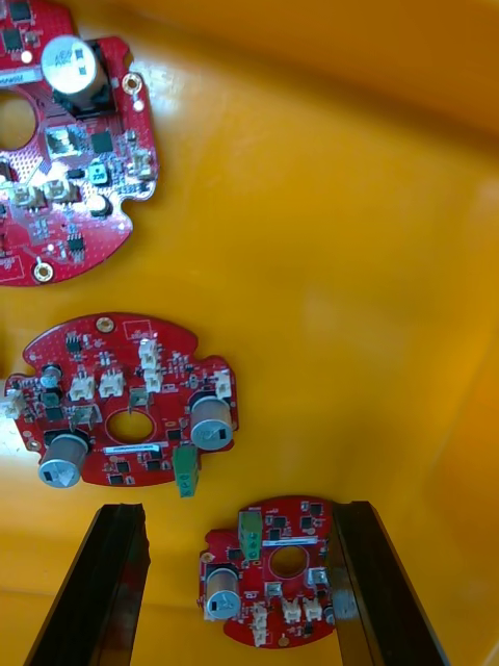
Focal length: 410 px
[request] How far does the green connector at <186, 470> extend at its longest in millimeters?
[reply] 21 millimetres.
